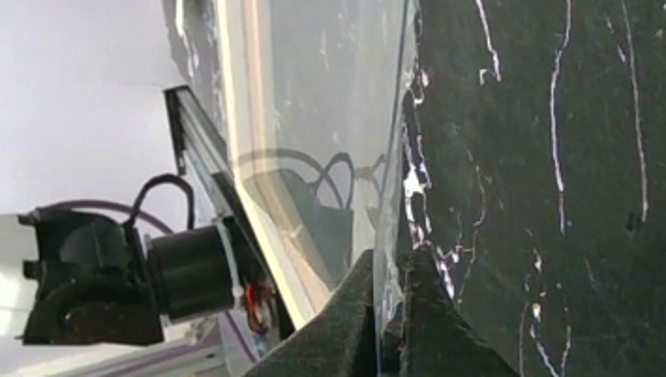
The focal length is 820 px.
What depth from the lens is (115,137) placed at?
84.6 cm

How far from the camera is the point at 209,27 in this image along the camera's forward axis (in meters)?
0.553

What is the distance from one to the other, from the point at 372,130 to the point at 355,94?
17 mm

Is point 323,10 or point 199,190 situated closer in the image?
point 323,10

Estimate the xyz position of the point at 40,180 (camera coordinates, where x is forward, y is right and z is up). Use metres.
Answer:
(0.842, -0.284, 0.008)

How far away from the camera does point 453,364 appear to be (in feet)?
0.290

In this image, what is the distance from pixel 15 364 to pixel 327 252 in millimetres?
647

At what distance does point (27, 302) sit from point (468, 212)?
1.263 feet

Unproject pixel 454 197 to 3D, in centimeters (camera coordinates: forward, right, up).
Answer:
(22.3, 3.4, -0.2)

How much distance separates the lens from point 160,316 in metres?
0.566

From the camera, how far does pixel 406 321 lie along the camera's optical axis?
0.104 meters

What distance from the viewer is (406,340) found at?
9.8 cm

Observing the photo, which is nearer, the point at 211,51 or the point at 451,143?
the point at 451,143

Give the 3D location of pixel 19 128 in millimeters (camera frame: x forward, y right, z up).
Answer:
(816, -295, 58)

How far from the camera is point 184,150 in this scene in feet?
2.847

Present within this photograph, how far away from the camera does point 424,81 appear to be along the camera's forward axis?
0.742 ft

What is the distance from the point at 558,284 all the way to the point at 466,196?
0.147ft

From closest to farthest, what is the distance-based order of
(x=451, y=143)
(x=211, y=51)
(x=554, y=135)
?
(x=554, y=135)
(x=451, y=143)
(x=211, y=51)

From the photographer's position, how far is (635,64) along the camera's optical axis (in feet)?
0.450

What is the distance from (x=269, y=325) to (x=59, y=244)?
14.2 centimetres

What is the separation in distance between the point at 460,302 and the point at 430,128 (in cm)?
5.1

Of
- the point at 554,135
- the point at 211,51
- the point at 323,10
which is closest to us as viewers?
the point at 554,135

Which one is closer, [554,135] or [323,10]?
[554,135]
